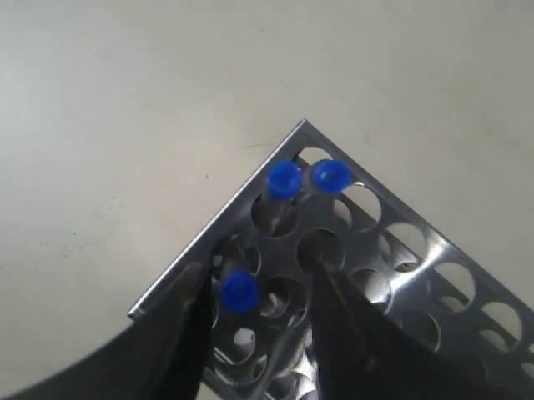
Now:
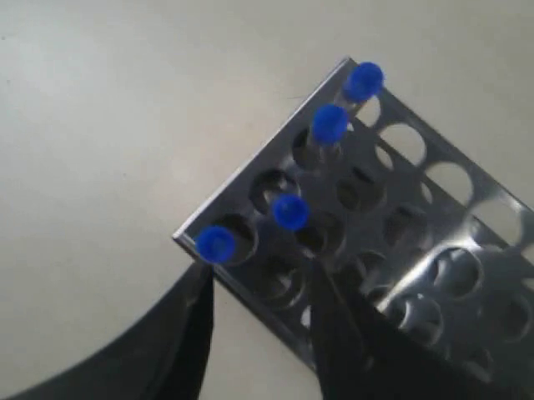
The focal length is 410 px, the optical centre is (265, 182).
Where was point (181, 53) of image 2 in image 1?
[126, 102]
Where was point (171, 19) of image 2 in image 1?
[114, 67]
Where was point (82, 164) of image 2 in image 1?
[20, 223]
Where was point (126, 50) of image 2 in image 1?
[66, 100]
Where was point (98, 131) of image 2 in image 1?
[37, 186]
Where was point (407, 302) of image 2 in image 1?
hidden
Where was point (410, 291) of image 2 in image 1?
hidden
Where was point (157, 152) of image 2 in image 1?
[102, 206]
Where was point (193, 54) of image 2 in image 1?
[138, 103]
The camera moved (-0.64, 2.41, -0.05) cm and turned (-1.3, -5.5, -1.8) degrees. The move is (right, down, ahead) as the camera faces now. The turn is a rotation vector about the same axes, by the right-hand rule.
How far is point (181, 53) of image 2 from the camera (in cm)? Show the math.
Same point in image 1: (126, 102)
Lens distortion: small
Without the rotation = (126, 102) rotated by (1.3, 5.5, 1.8) degrees = (171, 91)
Disparity in y = 91 - 53 = 38 px
Pixels from centre = 91 - 182 = -91 px
Depth = (focal length · move down - pixels from centre · move ahead) / disparity = (410 · 2.41 - (-91) · (-0.05)) / 38 = (988.1 - 4.55) / 38 = 983.55 / 38 = 25.9 cm
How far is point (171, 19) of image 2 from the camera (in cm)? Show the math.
Same point in image 1: (114, 67)
Lens distortion: small
Without the rotation = (114, 67) rotated by (1.3, 5.5, 1.8) degrees = (160, 56)
Disparity in y = 56 - 19 = 37 px
Pixels from centre = 56 - 182 = -126 px
Depth = (focal length · move down - pixels from centre · move ahead) / disparity = (410 · 2.41 - (-126) · (-0.05)) / 37 = (988.1 - 6.3) / 37 = 981.8 / 37 = 26.5 cm
